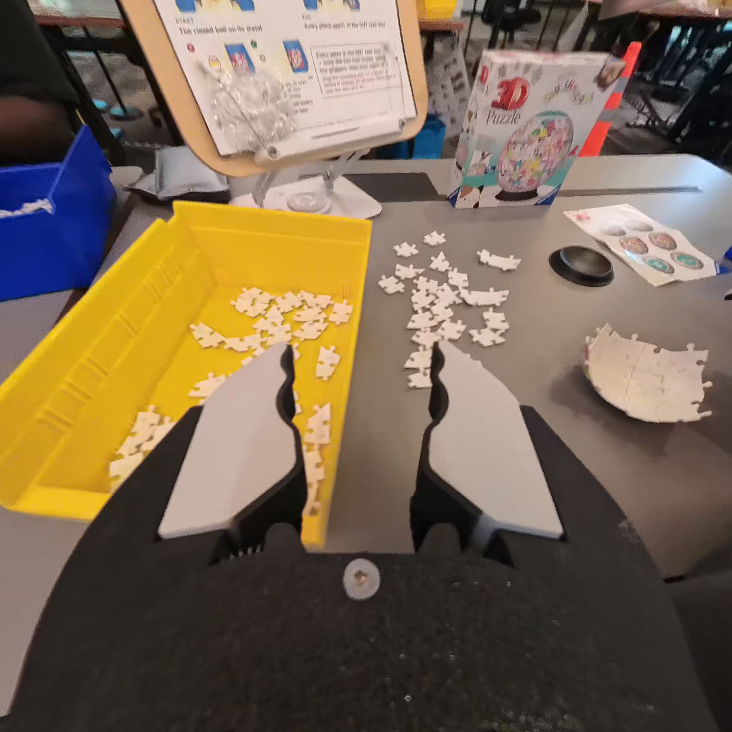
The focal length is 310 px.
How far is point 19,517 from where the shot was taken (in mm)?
239

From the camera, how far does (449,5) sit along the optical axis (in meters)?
1.677

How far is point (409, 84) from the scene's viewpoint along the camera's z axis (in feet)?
1.372

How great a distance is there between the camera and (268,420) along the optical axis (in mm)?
84

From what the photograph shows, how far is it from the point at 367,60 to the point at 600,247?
1.425 ft

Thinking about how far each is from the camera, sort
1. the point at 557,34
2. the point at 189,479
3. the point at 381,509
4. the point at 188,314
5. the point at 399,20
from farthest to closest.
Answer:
the point at 557,34 → the point at 399,20 → the point at 188,314 → the point at 381,509 → the point at 189,479

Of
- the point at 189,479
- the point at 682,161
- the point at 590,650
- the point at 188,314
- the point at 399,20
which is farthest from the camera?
the point at 682,161

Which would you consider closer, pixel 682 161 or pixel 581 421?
pixel 581 421

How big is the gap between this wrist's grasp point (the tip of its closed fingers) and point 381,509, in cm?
17.0

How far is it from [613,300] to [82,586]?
0.548m

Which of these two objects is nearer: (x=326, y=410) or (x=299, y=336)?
(x=326, y=410)

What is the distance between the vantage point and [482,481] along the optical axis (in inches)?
2.70

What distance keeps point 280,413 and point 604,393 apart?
0.358 meters

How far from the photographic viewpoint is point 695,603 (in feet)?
0.725

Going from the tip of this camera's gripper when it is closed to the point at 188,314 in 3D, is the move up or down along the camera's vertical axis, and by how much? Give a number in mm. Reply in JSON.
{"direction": "up", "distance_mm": 49}

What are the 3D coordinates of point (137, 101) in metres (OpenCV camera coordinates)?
(-1.999, -2.312, 2.686)

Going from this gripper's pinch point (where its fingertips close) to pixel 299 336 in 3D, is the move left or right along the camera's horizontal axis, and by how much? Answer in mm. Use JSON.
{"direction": "left", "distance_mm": 75}

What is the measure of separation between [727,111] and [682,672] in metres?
3.931

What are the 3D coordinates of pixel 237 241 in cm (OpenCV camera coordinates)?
(-14.6, -14.2, 35.0)

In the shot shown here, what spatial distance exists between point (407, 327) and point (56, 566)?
36.4 centimetres

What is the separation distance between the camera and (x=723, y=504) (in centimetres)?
26.7

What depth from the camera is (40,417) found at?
0.682ft

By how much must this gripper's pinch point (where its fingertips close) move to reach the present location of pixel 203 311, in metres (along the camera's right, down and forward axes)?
(-0.194, -0.056, 0.227)

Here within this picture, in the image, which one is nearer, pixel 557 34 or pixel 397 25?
pixel 397 25

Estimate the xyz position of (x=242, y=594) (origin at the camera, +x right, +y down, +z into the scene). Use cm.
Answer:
(-1.9, 3.5, 4.7)

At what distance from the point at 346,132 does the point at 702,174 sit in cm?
83.8

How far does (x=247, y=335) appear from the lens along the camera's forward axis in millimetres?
353
